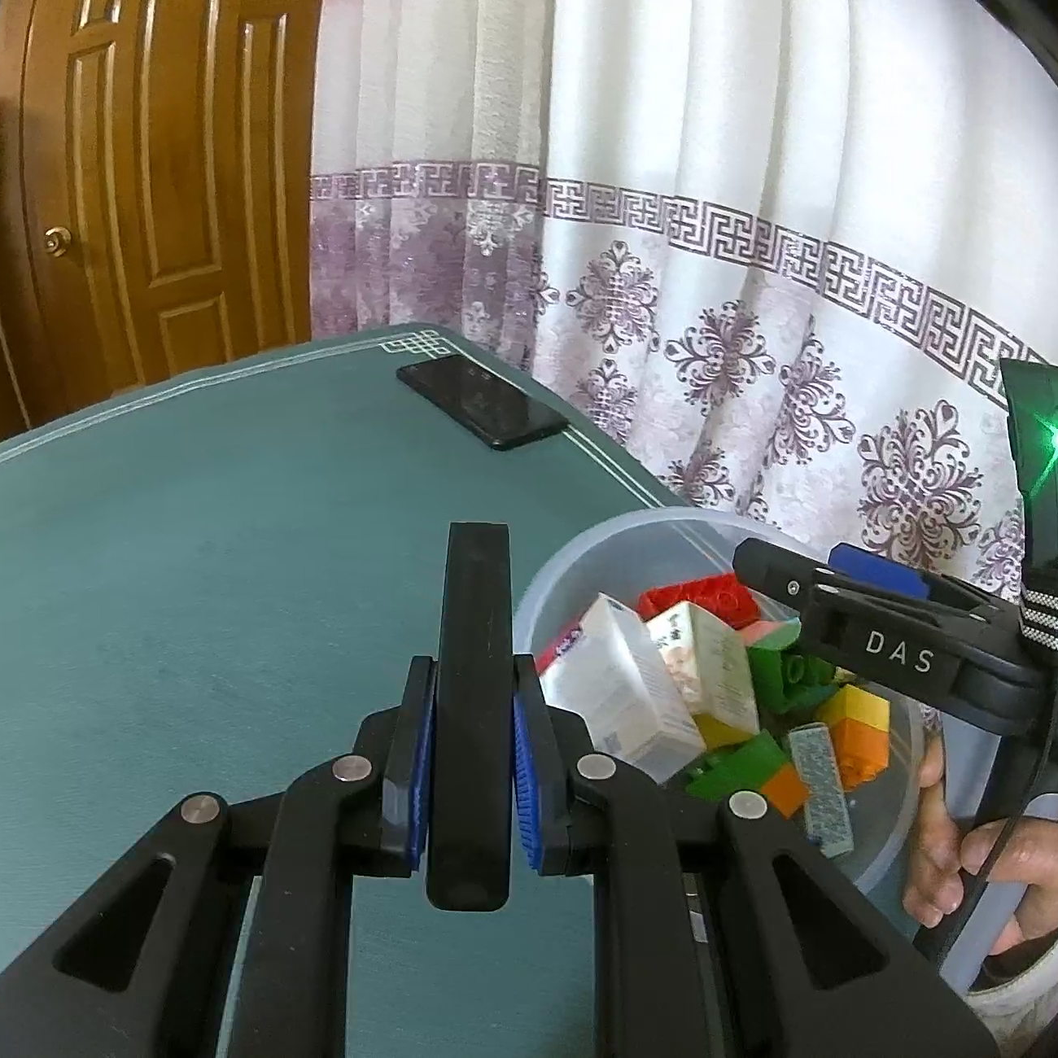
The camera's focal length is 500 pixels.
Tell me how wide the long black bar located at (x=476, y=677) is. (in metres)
Best guess: 0.016 m.
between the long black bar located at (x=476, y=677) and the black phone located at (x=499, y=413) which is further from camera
That's the black phone.
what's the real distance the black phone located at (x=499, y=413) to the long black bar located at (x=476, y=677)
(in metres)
It comes to 0.326 m.
